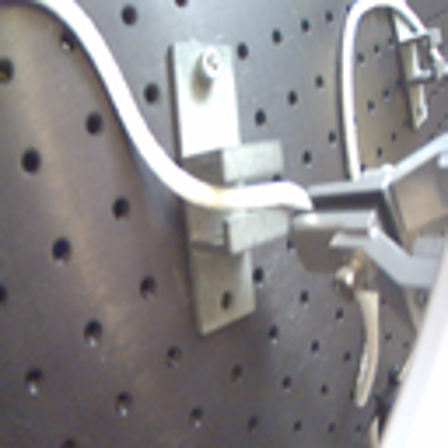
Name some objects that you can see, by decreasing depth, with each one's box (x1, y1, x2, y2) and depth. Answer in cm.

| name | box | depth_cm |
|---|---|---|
| metal mounting bracket | [392, 14, 430, 130] | 25.1 |
| metal screw | [200, 46, 224, 84] | 14.3 |
| metal mounting bracket | [172, 42, 287, 336] | 12.8 |

